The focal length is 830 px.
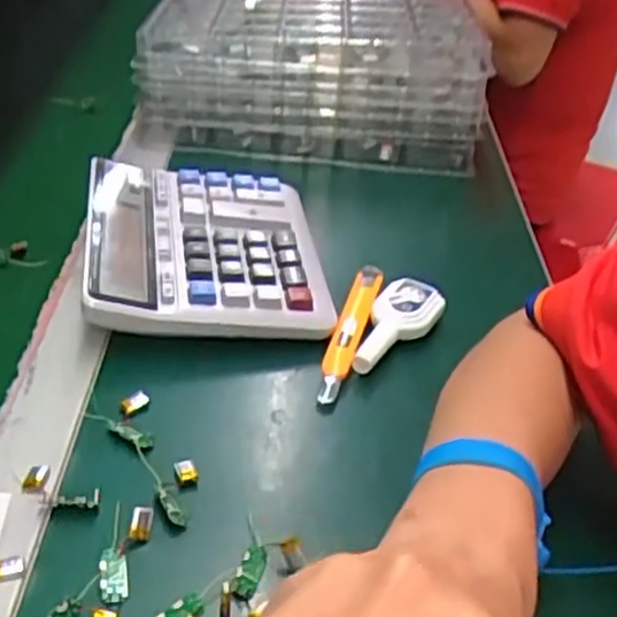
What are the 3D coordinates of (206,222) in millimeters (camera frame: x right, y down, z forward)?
(-71, -59, 575)

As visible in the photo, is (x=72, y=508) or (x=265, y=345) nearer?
(x=72, y=508)

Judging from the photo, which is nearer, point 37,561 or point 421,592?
point 421,592

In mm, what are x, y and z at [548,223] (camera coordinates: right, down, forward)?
(330, -116, 1148)

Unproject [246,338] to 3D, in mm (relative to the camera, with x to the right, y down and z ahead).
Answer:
(-38, 19, 506)

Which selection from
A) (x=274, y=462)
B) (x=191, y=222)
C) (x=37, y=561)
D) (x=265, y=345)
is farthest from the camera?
(x=191, y=222)

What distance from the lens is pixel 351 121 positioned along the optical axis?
70.9 centimetres

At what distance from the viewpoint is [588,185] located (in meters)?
1.18

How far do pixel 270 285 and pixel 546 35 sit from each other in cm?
57.3

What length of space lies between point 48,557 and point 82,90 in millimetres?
534

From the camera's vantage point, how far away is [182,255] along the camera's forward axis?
542 mm

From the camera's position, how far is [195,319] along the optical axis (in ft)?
1.62

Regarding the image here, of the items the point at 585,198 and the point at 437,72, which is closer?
the point at 437,72

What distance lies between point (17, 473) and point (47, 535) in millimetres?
42

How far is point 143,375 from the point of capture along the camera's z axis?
49.4 centimetres

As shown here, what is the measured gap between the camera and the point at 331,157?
0.73m

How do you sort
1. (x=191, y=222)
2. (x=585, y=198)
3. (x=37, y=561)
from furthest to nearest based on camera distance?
(x=585, y=198), (x=191, y=222), (x=37, y=561)

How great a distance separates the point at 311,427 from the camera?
0.47 meters

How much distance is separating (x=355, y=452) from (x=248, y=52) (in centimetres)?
37.9

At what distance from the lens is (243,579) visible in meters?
0.37

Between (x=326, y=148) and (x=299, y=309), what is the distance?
0.26 metres

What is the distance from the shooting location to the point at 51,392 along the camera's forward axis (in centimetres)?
46.1

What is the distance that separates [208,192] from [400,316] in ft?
0.58
